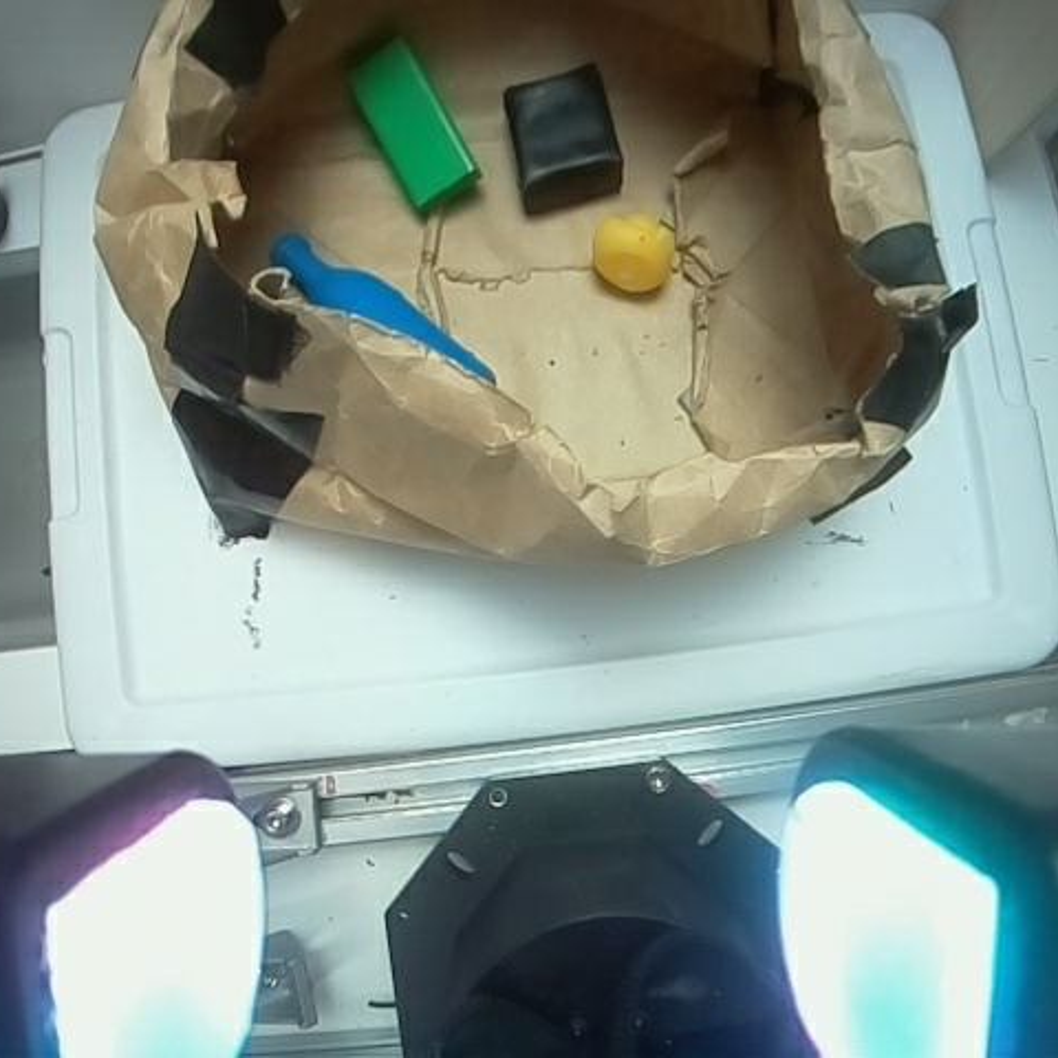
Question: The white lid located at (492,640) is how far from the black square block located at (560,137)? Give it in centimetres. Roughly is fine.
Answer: 20 centimetres

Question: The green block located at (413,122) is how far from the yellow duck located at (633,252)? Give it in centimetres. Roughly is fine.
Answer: 10 centimetres

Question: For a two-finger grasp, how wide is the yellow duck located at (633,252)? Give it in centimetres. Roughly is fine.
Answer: 3 centimetres

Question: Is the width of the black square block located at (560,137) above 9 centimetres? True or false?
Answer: false

